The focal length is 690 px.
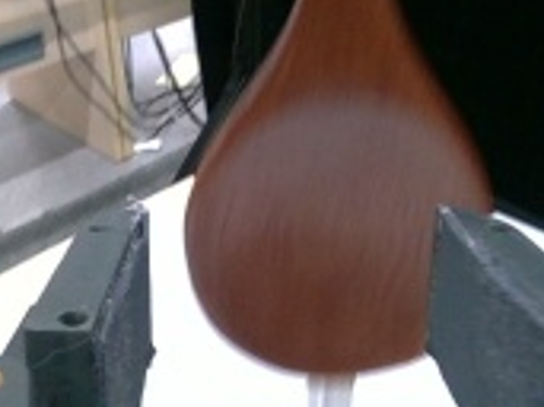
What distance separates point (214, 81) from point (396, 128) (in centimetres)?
155.7

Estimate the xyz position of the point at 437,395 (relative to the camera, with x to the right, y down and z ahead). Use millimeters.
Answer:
(98, 116, 420)

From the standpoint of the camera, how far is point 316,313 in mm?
226

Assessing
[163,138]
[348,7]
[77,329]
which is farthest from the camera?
[163,138]

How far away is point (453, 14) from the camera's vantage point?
4.675 ft

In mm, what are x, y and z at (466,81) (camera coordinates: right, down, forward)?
(402, -256, 1487)

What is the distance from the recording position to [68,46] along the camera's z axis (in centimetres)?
160.3

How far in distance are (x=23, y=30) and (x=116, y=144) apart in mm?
420

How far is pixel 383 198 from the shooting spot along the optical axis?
0.21 meters

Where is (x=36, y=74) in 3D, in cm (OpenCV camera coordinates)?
(-66.9, -36.5, 192.0)

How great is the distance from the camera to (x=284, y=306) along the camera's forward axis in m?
0.23

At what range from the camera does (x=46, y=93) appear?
1.94 metres

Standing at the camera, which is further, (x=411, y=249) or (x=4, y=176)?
(x=4, y=176)

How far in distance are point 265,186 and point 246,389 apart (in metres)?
0.25

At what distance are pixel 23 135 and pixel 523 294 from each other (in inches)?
80.41

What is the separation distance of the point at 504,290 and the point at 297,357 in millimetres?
155

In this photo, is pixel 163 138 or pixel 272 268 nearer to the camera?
pixel 272 268

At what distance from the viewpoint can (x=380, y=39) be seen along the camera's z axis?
0.19 m

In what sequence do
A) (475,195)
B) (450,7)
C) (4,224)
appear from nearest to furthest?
(475,195)
(450,7)
(4,224)

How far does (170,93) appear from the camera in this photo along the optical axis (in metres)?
1.96

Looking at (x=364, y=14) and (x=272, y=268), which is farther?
(x=272, y=268)

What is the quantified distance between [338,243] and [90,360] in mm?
149

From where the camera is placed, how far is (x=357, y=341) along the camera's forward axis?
0.754 feet
